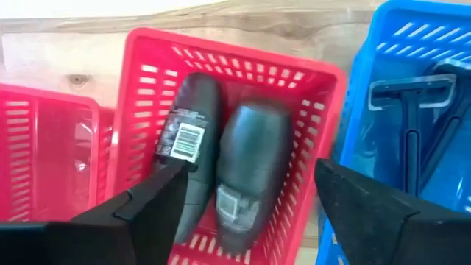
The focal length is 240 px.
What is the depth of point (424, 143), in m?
0.153
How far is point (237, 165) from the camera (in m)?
0.141
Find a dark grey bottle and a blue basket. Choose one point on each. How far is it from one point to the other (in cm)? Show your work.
Dark grey bottle: at (257, 135), depth ~ 13.5 cm
Blue basket: at (419, 35), depth ~ 12.3 cm
Difference across the image ~ 9.7 cm
Depth difference = 13.5 - 12.3 = 1.2 cm
Total distance = sqrt(difference across the image**2 + depth difference**2) = sqrt(9.7**2 + 1.2**2) = 9.8 cm
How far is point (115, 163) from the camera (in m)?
0.139
